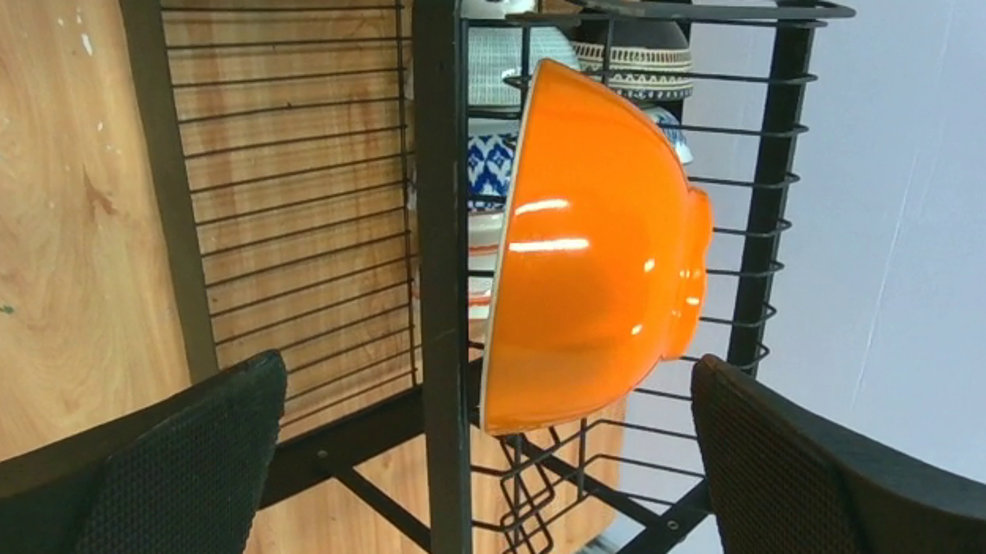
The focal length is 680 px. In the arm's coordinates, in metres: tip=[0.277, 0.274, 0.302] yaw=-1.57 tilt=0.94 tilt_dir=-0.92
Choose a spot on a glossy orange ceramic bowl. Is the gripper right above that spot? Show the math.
Glossy orange ceramic bowl: pixel (605, 235)
Going straight down, the gripper lands at: (80, 182)
Offset right in the picture ≈ 0.054 m
Offset up in the picture ≈ 0.017 m (measured in the arm's xy plane; from this camera angle, the point appears below the landing spot)
Picture right, in the arm's axes = (cos(yaw), sin(yaw)) = (cos(-1.57), sin(-1.57)) = (0.001, -1.000)
Picture up, in the arm's axes = (-sin(yaw), cos(yaw)) = (1.000, 0.001)
Move = offset right × picture right + offset up × picture up = 0.054 × (0.001, -1.000) + 0.017 × (1.000, 0.001) = (0.017, -0.054) m
Goal = tip + move = (0.277, 0.274) + (0.017, -0.054) = (0.294, 0.220) m
Distance to move = √(0.017² + (-0.054)²) = 0.057 m
Lined up (within 0.02 m)? 0.057 ≥ 0.02, so no
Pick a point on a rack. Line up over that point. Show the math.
Rack: pixel (275, 48)
Going straight down, the gripper lands at: (80, 182)
Offset right in the picture ≈ 0.108 m
Offset up in the picture ≈ 0.061 m
Picture right, in the arm's axes = (cos(yaw), sin(yaw)) = (cos(-1.57), sin(-1.57)) = (0.001, -1.000)
Picture up, in the arm's axes = (-sin(yaw), cos(yaw)) = (1.000, 0.001)
Move = offset right × picture right + offset up × picture up = 0.108 × (0.001, -1.000) + 0.061 × (1.000, 0.001) = (0.061, -0.108) m
Goal = tip + move = (0.277, 0.274) + (0.061, -0.108) = (0.338, 0.166) m
Distance to move = √(0.061² + (-0.108)²) = 0.124 m
Lined up to begin with (within 0.02 m)? 0.124 ≥ 0.02, so no
